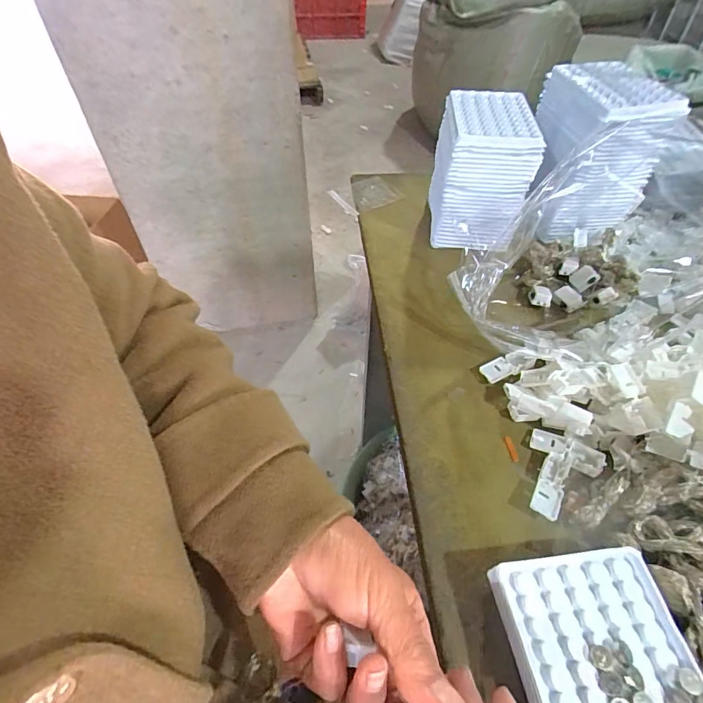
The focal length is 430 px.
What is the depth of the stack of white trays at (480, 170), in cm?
51.1
